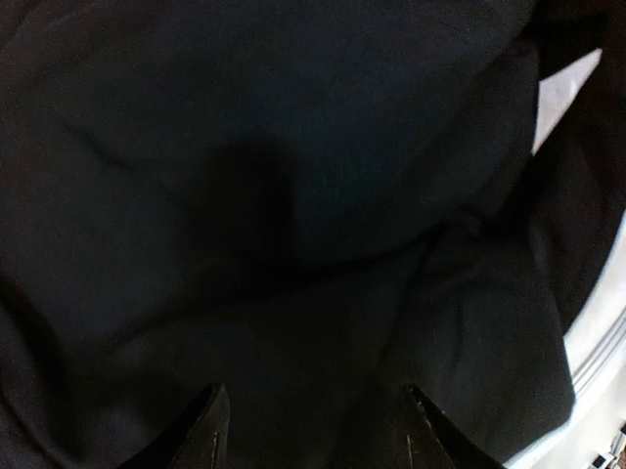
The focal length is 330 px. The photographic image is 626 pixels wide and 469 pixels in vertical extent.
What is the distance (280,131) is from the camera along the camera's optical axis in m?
0.129

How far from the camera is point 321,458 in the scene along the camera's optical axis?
10.2 cm

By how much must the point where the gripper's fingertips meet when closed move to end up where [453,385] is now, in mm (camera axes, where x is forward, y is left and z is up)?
(7, -49, -1)

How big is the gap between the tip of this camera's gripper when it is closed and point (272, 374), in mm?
33

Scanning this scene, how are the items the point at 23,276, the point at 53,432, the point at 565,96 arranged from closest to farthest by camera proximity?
the point at 53,432, the point at 23,276, the point at 565,96

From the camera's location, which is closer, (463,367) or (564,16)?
(463,367)

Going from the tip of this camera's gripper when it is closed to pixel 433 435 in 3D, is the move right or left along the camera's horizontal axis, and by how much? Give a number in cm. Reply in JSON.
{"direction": "right", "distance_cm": 2.8}

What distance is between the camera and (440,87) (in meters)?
0.143

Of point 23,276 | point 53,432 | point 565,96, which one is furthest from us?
point 565,96

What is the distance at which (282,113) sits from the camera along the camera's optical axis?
12.8 cm

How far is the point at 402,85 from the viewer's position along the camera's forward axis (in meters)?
0.138

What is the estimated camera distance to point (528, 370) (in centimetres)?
9.9

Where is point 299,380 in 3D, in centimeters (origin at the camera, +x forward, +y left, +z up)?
(11.9, 0.4, -5.8)

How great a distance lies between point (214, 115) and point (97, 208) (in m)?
0.066

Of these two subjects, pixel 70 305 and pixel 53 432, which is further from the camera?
pixel 70 305

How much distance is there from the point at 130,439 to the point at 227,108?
146mm

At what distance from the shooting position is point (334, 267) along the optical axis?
6.03 inches

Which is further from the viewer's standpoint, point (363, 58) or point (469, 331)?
point (363, 58)

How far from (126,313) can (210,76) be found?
0.367ft

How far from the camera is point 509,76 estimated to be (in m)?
0.144

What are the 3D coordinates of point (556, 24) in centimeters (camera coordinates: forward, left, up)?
(13.5, -14.6, 12.2)

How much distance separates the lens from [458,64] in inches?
5.39

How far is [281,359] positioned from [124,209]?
9.1 centimetres

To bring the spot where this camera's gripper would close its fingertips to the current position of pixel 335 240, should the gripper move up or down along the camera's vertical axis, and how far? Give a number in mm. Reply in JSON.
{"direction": "up", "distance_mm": 48}

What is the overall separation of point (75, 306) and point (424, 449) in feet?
0.512

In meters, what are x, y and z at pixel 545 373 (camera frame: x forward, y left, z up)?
(0.097, -0.089, -0.055)

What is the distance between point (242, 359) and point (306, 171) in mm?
81
